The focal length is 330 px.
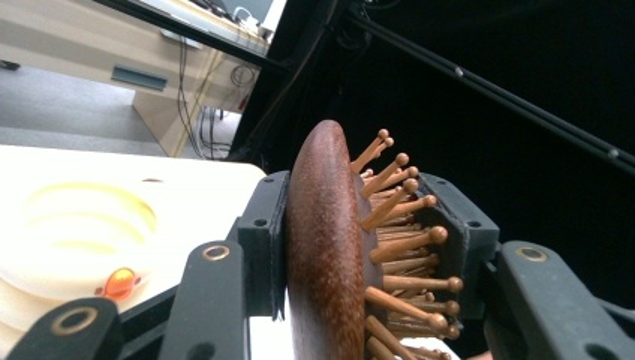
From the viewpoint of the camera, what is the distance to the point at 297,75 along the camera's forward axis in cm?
139.7

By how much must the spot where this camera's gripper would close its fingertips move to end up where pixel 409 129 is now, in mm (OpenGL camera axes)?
(347, 204, -1154)

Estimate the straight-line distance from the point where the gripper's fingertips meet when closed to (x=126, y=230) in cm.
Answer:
21.4

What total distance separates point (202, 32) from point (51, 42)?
54.3 cm

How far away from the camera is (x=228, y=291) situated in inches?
2.38

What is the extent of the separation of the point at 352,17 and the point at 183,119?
93.3 centimetres

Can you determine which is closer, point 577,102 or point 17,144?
point 577,102

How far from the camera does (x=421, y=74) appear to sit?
4.017ft

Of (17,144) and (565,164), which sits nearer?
(565,164)

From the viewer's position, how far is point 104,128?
5.262 feet

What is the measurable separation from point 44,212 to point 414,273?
0.815 ft

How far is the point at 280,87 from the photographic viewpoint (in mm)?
1430

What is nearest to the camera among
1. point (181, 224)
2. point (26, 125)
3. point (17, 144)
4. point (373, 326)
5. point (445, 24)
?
point (373, 326)

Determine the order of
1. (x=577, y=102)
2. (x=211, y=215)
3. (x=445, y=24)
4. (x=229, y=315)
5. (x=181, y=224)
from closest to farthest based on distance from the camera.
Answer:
(x=229, y=315) → (x=181, y=224) → (x=211, y=215) → (x=577, y=102) → (x=445, y=24)

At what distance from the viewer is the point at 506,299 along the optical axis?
7.0cm

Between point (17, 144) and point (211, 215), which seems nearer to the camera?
point (211, 215)

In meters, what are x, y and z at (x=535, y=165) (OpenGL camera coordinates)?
(0.657, 0.044, -0.976)

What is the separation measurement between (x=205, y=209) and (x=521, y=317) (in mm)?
437

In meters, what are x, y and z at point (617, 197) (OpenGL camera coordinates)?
(0.798, -0.045, -0.859)

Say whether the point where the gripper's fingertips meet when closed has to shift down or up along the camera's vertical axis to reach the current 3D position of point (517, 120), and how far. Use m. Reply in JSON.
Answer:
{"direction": "up", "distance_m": 0.192}

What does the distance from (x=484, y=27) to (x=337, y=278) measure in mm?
1246

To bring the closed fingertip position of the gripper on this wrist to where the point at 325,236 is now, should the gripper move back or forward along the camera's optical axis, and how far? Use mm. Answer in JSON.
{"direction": "back", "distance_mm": 41}

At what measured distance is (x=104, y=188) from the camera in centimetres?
24.6

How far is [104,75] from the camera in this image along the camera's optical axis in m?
1.285

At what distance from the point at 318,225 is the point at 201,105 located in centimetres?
170.1

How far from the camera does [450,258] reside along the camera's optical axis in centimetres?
8.5

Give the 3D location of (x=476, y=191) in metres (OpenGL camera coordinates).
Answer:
(0.539, -0.037, -1.099)
